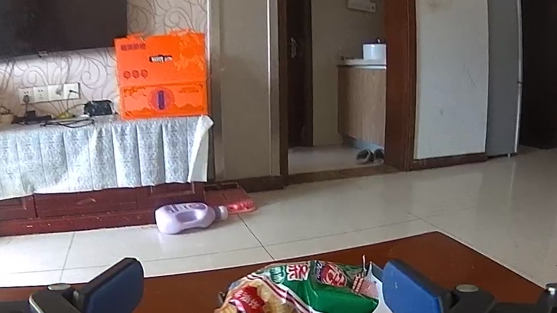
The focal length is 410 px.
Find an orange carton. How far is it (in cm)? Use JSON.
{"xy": [162, 76], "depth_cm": 178.1}
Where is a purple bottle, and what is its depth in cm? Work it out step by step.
Location: (189, 217)
Endpoints: (155, 221), (227, 212)
Apparent size = √((227 − 155)² + (221 − 212)²) = 73 px
True size ≈ 35.1 cm
Distance = focal length × true size / apparent size = 410 × 35.1 / 73 = 197.1 cm
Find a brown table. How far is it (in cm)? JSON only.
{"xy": [167, 307], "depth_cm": 43.2}
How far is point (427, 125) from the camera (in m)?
2.854
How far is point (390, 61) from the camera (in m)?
2.860
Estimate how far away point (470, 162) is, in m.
3.077
